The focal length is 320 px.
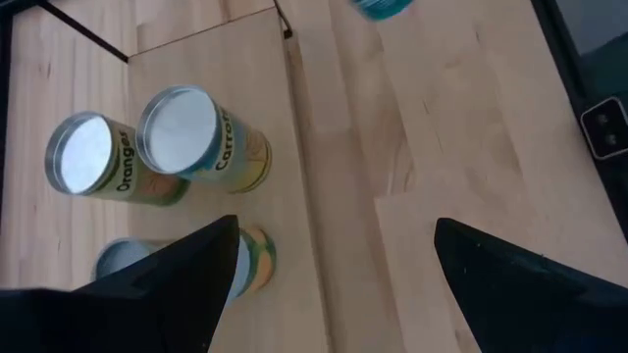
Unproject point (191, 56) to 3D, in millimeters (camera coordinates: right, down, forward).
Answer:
(-142, -141, 361)

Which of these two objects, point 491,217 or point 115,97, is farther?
point 115,97

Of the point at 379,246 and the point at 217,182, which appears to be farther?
the point at 379,246

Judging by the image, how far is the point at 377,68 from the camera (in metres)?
0.352

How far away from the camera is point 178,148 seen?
0.741 feet

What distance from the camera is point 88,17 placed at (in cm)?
49.3

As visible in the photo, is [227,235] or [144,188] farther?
[144,188]

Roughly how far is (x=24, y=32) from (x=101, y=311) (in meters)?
0.717

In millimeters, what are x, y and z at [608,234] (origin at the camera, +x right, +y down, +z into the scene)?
(250, 47, 269)

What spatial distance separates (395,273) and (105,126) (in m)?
0.281

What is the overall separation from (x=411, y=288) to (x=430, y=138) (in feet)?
0.488

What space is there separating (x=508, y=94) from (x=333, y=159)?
186 mm

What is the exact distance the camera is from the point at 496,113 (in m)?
0.311

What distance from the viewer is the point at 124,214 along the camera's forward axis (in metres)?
0.400

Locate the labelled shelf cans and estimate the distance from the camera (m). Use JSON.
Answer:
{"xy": [187, 138], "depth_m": 0.225}

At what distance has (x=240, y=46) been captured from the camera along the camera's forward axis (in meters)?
0.346

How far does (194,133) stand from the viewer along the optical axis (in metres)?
0.224

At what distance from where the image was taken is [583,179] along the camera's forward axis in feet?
0.924
